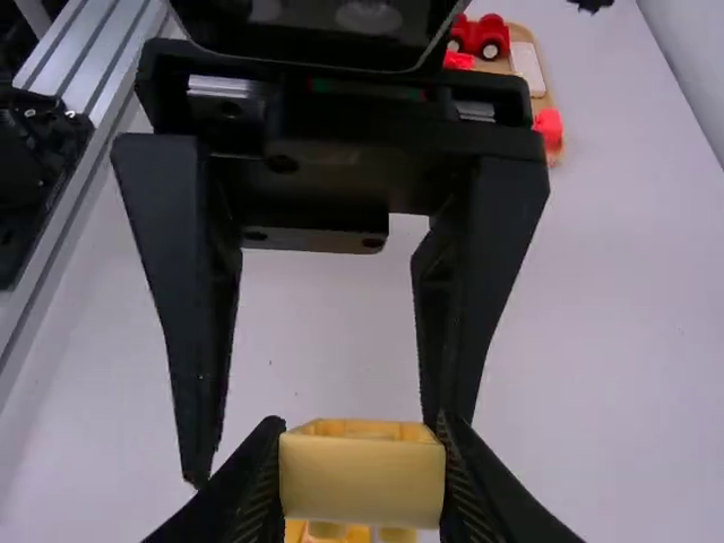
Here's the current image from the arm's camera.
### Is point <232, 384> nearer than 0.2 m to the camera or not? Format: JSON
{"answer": false}

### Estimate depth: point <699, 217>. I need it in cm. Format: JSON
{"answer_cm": 45}

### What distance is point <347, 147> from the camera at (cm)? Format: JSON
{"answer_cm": 11}

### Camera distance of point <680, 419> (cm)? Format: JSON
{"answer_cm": 34}

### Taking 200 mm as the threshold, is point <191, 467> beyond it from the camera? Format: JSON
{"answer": false}

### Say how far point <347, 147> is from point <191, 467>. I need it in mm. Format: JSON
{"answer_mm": 82}

